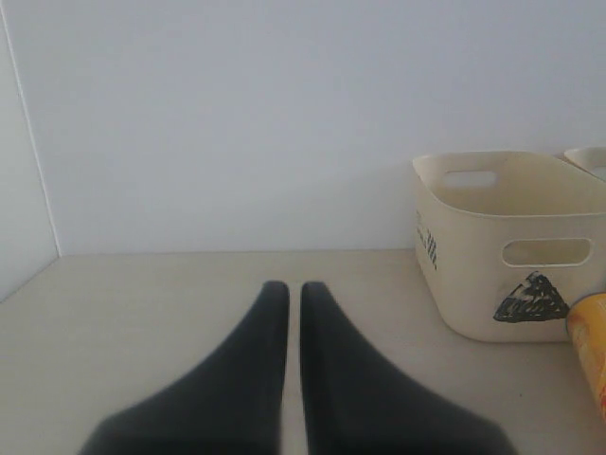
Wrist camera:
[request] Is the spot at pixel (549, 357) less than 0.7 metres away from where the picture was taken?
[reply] Yep.
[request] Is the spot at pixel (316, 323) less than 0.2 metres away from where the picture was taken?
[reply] Yep.
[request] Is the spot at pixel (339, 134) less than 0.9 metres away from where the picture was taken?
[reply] Yep.
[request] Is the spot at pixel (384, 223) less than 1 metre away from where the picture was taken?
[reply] Yep.
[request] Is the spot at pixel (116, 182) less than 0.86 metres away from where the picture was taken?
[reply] Yep.
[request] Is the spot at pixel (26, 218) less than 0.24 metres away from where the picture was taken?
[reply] Nope.
